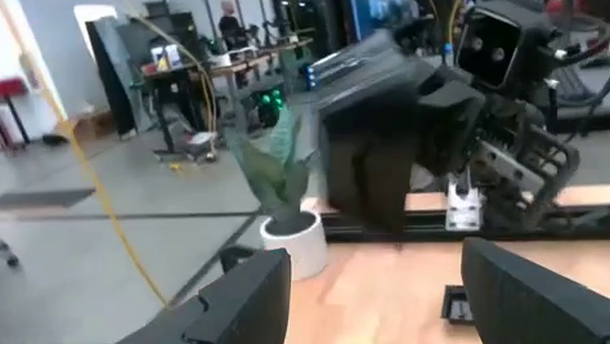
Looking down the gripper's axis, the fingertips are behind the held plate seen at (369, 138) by 0.145 m.
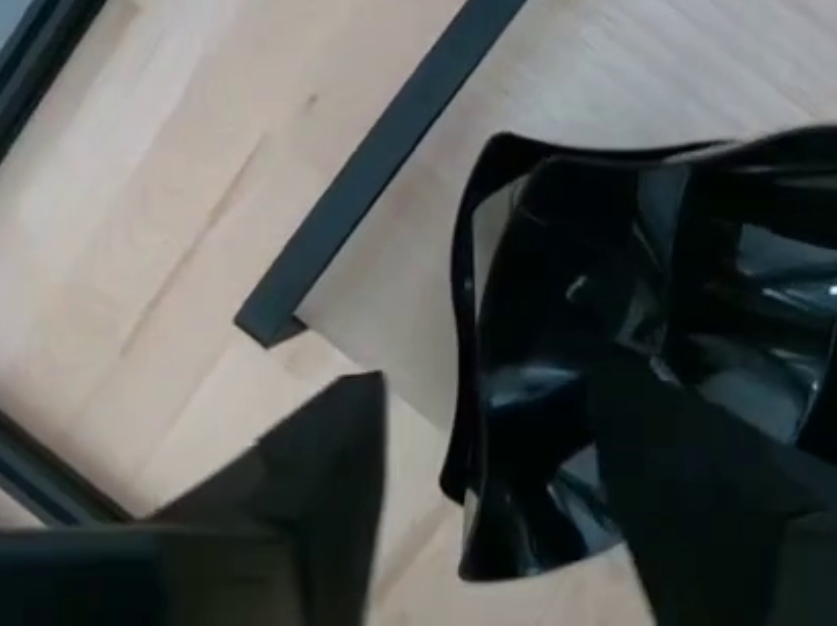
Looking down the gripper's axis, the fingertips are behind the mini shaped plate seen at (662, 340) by 0.016 m.
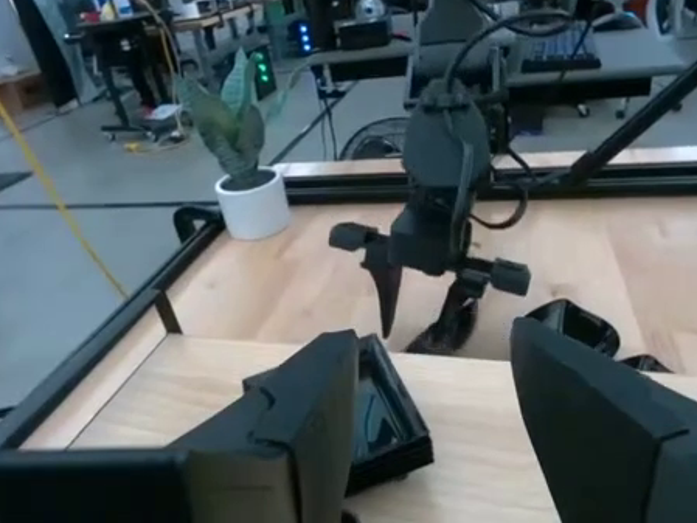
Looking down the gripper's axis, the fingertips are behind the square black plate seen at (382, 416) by 0.069 m.
